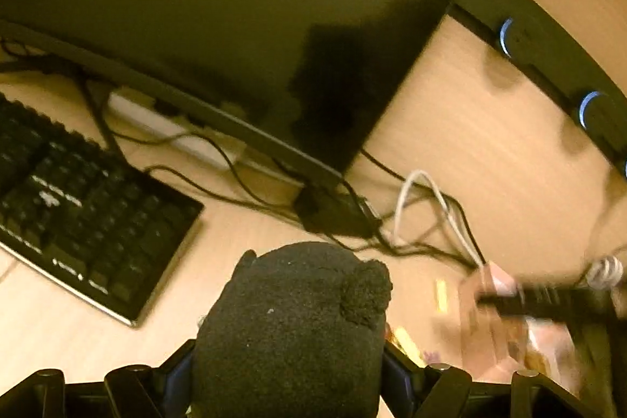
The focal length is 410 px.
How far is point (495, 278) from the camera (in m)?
0.531
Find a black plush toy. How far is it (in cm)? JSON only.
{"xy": [291, 342], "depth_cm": 10.4}
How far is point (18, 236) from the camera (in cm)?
25.5
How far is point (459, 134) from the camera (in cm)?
48.1
